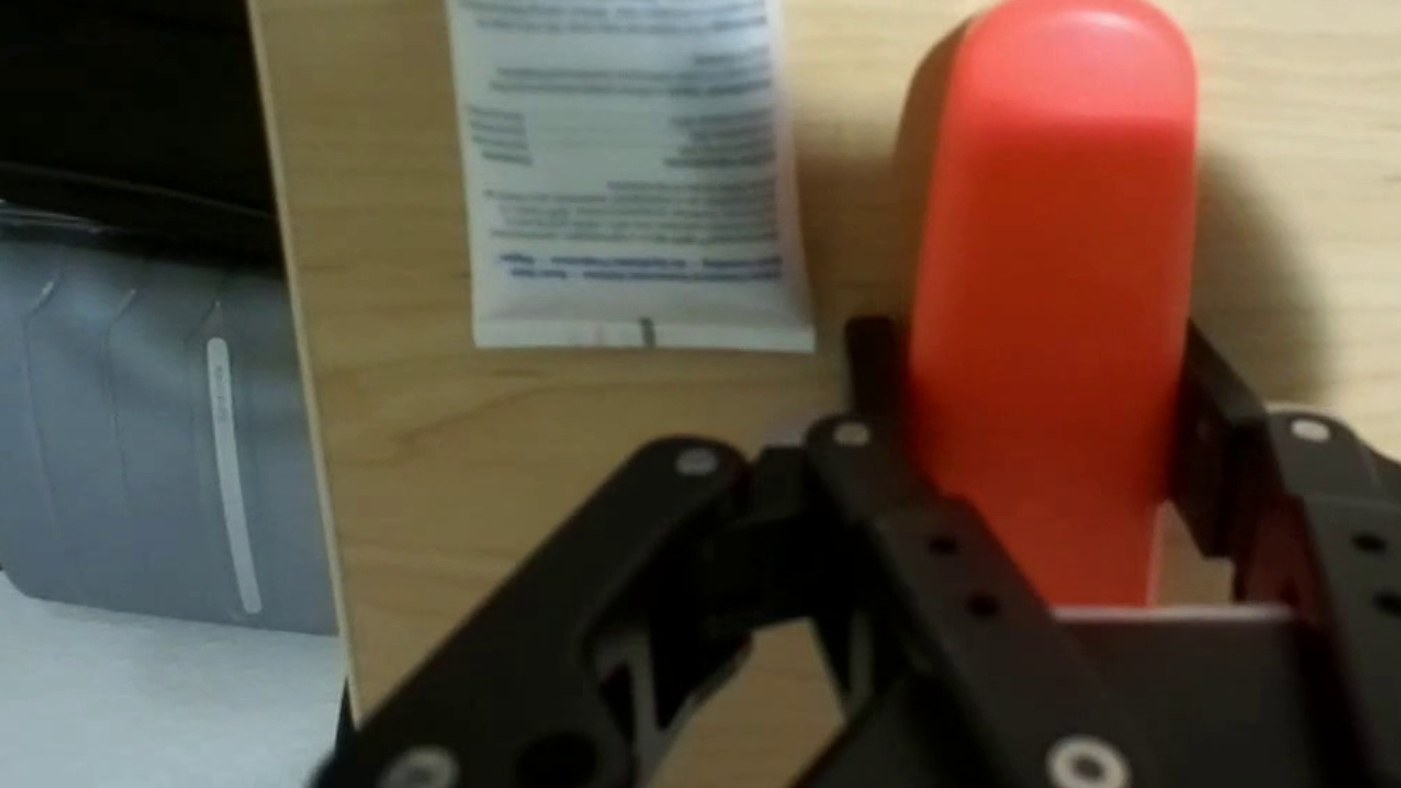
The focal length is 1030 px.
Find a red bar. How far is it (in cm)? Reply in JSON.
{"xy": [1063, 239], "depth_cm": 14.4}
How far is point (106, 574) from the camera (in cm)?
86.6
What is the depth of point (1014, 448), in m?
0.152
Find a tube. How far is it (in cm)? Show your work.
Position in the image: (621, 85)
Edge pixels: (453, 79), (781, 50)
Apparent size = √((781 - 453)² + (79 - 50)²) = 329 px
Physical size ≈ 4.3 cm
Distance = focal length · physical size / apparent size = 1030 · 4.3 / 329 = 13.5 cm
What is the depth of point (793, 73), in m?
0.152
